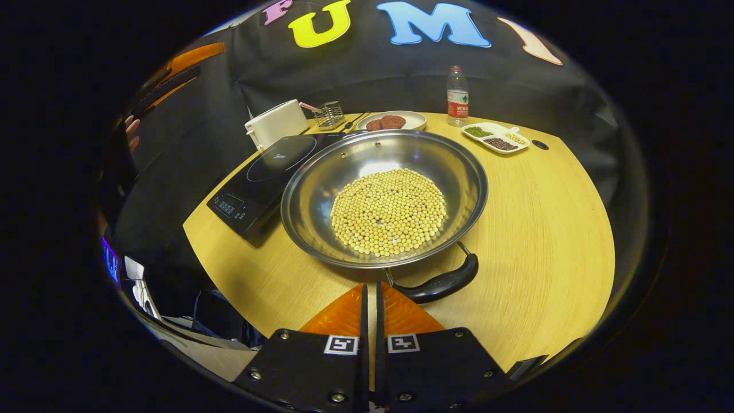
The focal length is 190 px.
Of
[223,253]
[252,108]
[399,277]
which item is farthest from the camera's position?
[252,108]

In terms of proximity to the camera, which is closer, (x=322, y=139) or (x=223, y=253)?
(x=223, y=253)

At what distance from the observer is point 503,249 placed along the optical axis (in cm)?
18.2

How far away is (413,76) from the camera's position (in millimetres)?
452

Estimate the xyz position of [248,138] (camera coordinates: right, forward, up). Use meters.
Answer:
(-0.721, 0.845, 0.495)

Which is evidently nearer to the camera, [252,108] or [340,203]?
[340,203]

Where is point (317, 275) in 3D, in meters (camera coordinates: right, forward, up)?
(-0.066, 0.217, -0.094)

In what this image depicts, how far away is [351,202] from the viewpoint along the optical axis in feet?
0.922

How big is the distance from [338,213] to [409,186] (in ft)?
0.388

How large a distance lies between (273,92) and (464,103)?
85.5 centimetres

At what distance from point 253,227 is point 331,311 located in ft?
0.735

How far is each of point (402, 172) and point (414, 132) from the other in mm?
85

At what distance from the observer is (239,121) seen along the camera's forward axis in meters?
0.751

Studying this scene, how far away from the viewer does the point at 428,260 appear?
20.3 centimetres

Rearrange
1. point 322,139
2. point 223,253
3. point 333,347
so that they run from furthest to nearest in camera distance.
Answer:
point 322,139, point 223,253, point 333,347

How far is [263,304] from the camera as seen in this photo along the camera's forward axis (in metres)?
0.192

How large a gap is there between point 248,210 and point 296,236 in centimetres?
15.8

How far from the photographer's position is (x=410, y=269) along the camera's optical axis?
0.657 ft

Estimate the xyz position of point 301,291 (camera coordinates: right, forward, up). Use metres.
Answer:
(-0.086, 0.202, -0.117)

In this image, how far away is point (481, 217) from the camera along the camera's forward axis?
22.5cm

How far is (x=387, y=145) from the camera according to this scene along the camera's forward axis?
11.99 inches

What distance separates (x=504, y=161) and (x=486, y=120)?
28.8 cm

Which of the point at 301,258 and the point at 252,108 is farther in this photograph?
the point at 252,108
